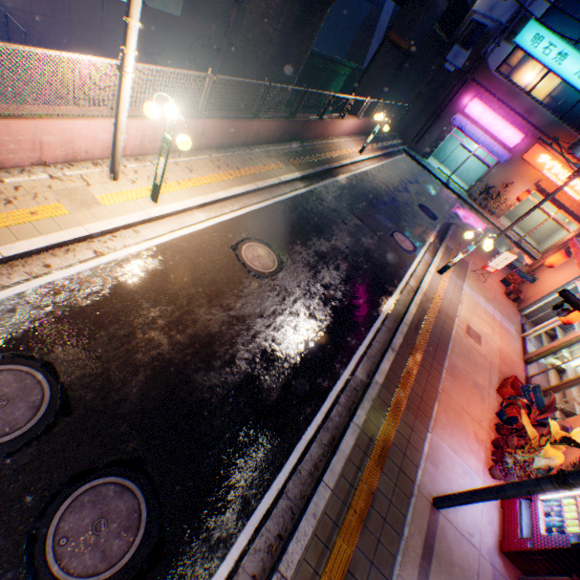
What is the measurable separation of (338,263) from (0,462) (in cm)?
862

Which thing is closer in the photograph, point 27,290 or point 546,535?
point 27,290

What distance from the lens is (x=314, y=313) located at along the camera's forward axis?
26.1ft

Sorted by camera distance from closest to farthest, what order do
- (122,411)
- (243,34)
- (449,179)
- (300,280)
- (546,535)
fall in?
(122,411), (546,535), (300,280), (243,34), (449,179)

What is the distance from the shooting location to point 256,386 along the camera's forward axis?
5.89 meters

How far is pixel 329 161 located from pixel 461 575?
14605mm

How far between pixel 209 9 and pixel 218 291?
821 inches

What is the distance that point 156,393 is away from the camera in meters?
4.95

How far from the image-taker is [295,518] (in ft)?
15.8

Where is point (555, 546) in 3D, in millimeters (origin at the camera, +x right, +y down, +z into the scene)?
(4556, 4396, 5325)

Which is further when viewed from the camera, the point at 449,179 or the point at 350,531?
the point at 449,179

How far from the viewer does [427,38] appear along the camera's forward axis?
142 ft

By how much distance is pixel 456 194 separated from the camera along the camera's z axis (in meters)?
24.0

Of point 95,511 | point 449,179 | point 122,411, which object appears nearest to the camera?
point 95,511

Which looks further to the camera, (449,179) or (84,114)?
(449,179)

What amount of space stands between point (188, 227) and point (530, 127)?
84.6 ft

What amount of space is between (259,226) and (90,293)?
194 inches

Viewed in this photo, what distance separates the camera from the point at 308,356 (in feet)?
22.8

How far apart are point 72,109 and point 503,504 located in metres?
12.0

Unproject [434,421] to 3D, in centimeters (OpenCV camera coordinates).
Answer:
(343, 314, 734)

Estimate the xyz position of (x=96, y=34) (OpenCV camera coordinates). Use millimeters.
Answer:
(-9615, -12693, 15037)

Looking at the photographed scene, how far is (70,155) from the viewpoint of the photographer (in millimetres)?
6559

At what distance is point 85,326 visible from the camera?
5041 mm
